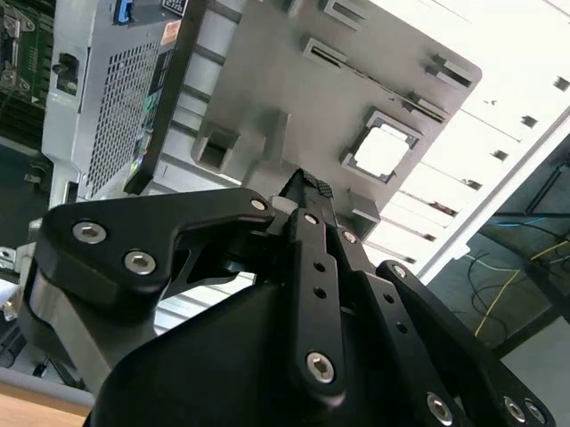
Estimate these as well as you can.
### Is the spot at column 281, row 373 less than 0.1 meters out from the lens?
yes

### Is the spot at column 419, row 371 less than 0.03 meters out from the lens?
no

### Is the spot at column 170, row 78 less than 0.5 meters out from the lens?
yes

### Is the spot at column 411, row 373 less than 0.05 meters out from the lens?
no

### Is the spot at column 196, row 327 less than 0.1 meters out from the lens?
yes

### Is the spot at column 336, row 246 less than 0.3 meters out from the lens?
yes

